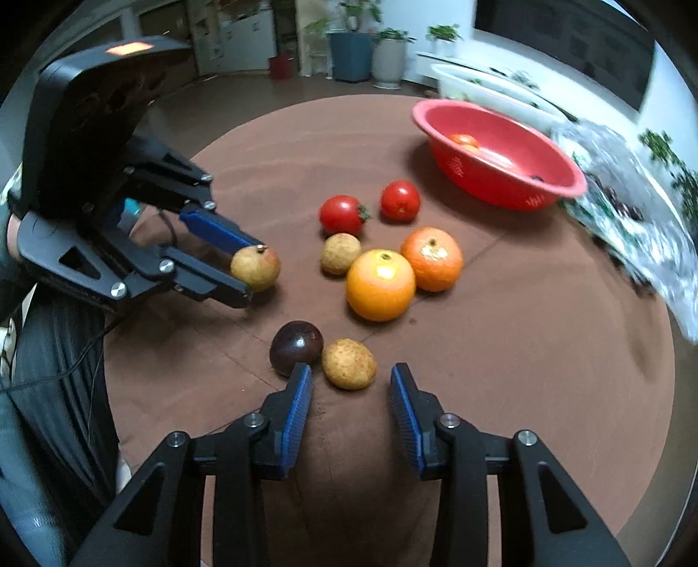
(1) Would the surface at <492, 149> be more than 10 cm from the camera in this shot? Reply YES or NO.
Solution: YES
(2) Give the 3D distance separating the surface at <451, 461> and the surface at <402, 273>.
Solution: Straight line: 9.3 cm.
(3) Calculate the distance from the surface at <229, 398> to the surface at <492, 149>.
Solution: The distance is about 35.4 cm.
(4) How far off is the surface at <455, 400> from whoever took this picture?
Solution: Looks like 13.3 cm.
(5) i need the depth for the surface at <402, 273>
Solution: That's 13.3 cm.
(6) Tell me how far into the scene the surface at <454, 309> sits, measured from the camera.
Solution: About 15.8 cm.
